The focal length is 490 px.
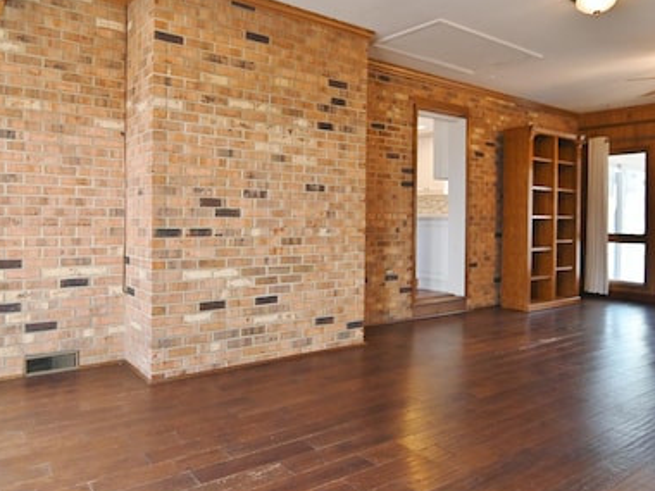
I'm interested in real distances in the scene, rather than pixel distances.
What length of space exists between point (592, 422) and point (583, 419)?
0.16 feet

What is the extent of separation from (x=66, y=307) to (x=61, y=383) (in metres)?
0.52

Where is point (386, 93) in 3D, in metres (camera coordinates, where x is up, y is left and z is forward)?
(1.64, -0.62, 5.22)

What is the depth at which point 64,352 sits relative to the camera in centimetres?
331

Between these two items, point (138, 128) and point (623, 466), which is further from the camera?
point (138, 128)

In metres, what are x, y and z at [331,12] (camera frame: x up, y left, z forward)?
(1.87, -0.02, 3.82)

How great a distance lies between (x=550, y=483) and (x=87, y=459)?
2048mm

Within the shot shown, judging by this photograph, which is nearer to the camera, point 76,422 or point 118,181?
point 76,422

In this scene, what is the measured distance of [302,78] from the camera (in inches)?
151

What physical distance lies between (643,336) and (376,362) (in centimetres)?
299

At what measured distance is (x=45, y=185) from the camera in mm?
3160

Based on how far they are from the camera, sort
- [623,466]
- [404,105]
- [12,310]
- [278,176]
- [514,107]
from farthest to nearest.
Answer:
[514,107]
[404,105]
[278,176]
[12,310]
[623,466]

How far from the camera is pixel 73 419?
2.59 meters

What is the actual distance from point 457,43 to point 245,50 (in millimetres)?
2162

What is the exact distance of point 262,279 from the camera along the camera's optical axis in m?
3.69

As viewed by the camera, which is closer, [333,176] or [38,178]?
[38,178]

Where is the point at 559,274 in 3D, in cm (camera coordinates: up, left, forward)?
(-39, -325, 728)

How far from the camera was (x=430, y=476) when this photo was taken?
87.4 inches

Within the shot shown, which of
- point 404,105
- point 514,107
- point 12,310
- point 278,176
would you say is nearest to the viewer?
point 12,310

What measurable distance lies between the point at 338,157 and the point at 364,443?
2.38m

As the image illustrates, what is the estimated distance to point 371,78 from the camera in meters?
5.09

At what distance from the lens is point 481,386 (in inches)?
135

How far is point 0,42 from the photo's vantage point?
9.69 feet
